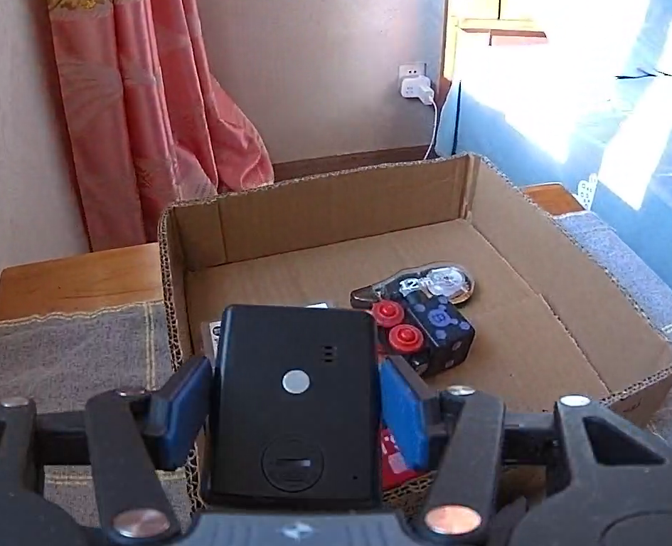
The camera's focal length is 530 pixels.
Between the point at column 8, row 193 and the wooden bedside table seen at column 68, row 275, the one lying at greater depth is the point at column 8, row 193.
The camera is separated from the cardboard box seen at column 552, row 254 by 0.344 meters.
From the lens, the point at column 632, row 471 is about 0.067 meters away.
By my estimate, the point at column 530, row 428 is 0.097 meters from the camera.
The 3D distance between the wooden bedside table seen at column 68, row 275 and the cardboard box seen at column 552, row 254 comes to 0.377 meters.
